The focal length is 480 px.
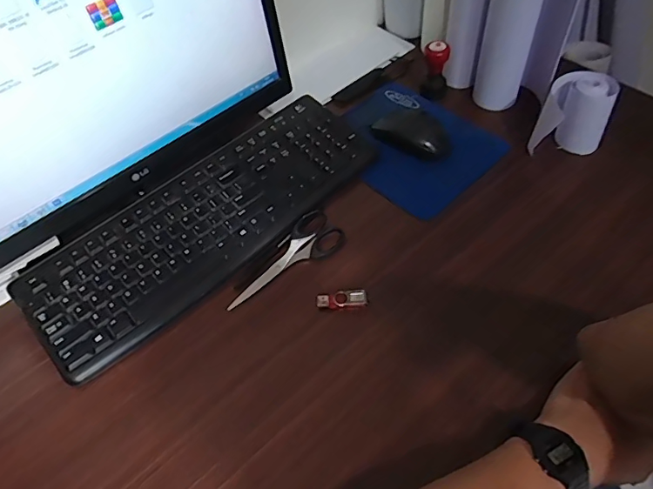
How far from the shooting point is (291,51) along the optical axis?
96.8cm

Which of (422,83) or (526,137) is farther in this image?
(422,83)

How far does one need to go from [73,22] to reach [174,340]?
1.026 ft

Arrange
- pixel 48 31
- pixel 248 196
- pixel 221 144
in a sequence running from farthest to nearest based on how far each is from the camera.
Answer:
pixel 221 144 → pixel 248 196 → pixel 48 31

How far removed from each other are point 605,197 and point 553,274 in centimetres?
12.4

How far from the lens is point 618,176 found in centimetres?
61.1

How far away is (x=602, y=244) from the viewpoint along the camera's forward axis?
22.12 inches

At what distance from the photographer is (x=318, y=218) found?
57.9 cm

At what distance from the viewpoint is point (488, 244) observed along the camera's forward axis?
57.2 cm

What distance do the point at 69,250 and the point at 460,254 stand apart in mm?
451

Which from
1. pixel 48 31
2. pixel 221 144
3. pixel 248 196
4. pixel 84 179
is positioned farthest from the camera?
pixel 221 144

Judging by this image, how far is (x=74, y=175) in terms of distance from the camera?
19.51 inches

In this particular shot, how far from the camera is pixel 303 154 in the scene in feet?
2.068

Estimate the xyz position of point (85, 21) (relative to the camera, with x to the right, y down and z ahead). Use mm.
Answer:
(-213, -198, 428)

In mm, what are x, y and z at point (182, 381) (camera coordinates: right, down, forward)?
(-143, 136, 479)

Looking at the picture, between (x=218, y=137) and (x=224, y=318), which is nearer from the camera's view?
(x=224, y=318)

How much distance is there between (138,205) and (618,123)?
651 mm

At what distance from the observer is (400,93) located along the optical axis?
72.6 centimetres

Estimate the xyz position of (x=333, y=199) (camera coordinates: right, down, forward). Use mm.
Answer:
(8, -55, 598)

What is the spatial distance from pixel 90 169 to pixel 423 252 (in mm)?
374

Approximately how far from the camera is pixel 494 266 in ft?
1.852

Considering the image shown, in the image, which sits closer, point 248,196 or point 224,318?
point 224,318

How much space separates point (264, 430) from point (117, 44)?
1.275 feet
